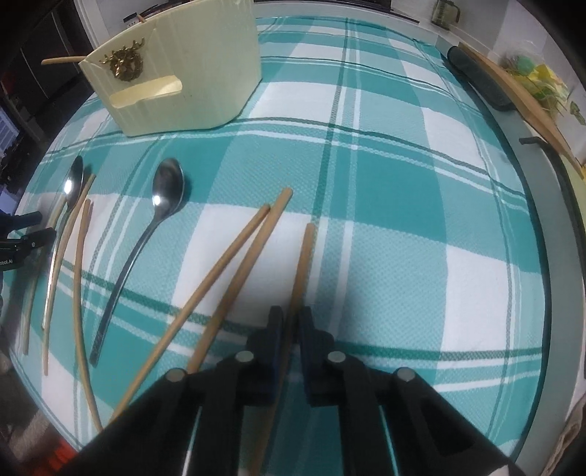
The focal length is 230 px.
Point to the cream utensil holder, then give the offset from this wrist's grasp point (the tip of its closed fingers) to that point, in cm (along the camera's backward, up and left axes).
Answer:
[182,73], offset (1.3, 17.4, 8.2)

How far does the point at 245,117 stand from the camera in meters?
0.18

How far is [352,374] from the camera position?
2.62 inches

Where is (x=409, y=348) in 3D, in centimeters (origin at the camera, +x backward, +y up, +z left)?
(-11.4, -5.8, -7.3)

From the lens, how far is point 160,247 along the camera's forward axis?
141 mm

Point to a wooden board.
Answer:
[519, 98]

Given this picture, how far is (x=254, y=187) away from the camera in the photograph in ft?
0.50

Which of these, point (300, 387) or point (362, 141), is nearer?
point (300, 387)

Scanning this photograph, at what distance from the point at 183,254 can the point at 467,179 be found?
0.814ft

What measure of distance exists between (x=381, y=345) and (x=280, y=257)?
0.264 ft

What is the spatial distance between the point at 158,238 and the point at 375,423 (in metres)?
0.16

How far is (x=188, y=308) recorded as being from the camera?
12.5 centimetres

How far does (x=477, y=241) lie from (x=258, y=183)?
6.99 inches

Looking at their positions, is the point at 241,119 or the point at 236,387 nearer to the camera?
the point at 236,387

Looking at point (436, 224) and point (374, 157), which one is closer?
point (436, 224)

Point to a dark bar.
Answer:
(476,80)

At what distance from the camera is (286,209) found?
14.6 centimetres

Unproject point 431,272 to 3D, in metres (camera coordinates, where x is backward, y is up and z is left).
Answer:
(-0.128, -0.013, -0.095)

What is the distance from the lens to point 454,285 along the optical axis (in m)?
0.12

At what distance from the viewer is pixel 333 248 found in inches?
5.37
